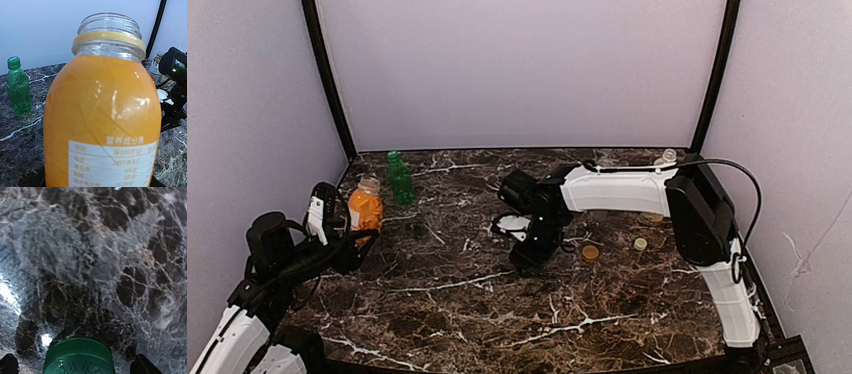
1. Find the left/right offset of the loose green cap located at 78,368 relative to the tips of the gripper. (Unit: millimeters) Tell me briefly.
It's 2 mm to the right.
